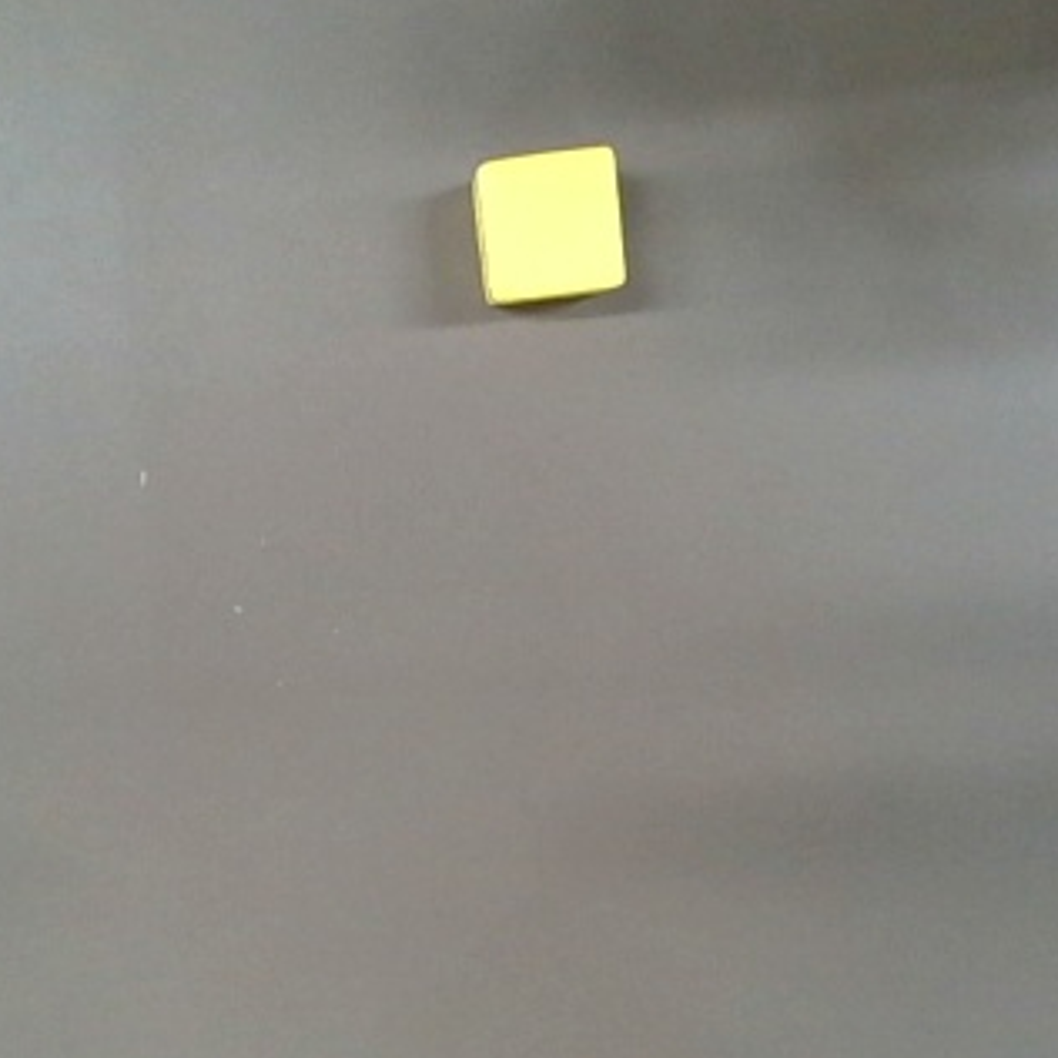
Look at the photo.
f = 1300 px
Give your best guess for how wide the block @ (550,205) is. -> Best guess: 5.0cm.
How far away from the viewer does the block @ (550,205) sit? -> Maybe 46.5cm.
